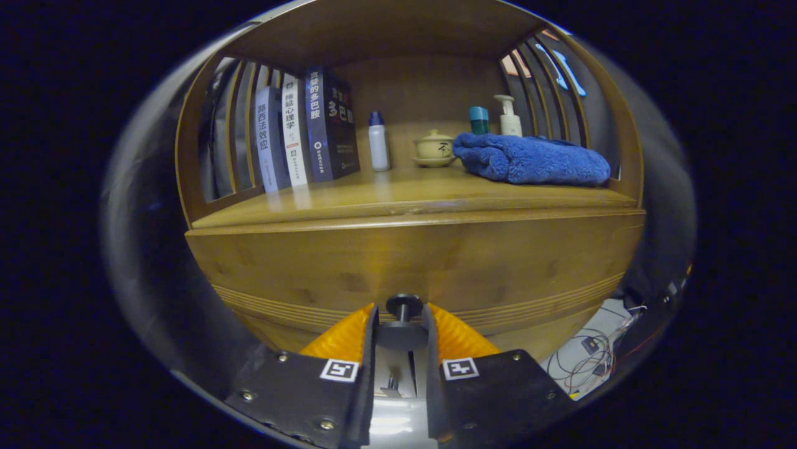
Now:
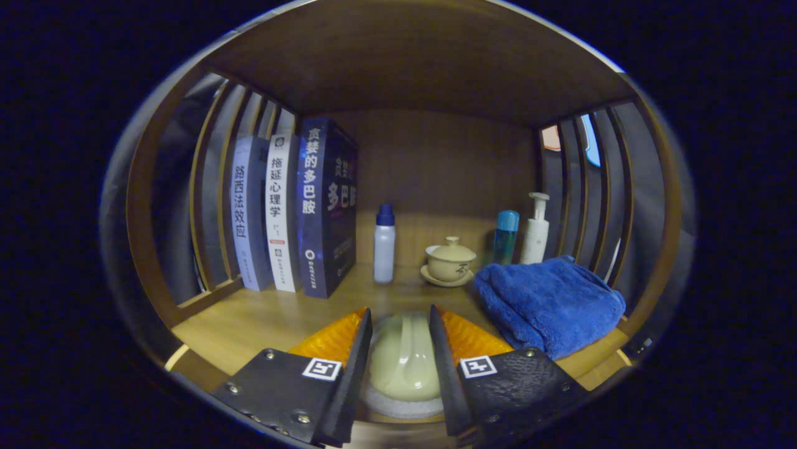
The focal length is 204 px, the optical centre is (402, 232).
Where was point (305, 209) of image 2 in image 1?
[312, 116]
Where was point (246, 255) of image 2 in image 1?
[268, 161]
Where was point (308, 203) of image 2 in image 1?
[314, 112]
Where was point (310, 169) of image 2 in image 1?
[314, 93]
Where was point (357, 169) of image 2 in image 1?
[350, 100]
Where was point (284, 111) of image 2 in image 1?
[286, 74]
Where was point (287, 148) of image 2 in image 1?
[295, 87]
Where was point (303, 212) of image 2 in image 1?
[311, 118]
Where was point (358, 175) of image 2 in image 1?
[352, 104]
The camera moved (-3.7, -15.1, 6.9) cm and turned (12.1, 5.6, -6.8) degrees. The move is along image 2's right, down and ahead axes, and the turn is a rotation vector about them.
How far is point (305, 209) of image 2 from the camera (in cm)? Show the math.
Same point in image 1: (312, 116)
Lens distortion: too large to triangulate
Estimated depth ≈ 22.9 cm
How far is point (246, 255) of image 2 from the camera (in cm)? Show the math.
Same point in image 1: (268, 161)
Lens distortion: too large to triangulate
Estimated depth ≈ 22.4 cm
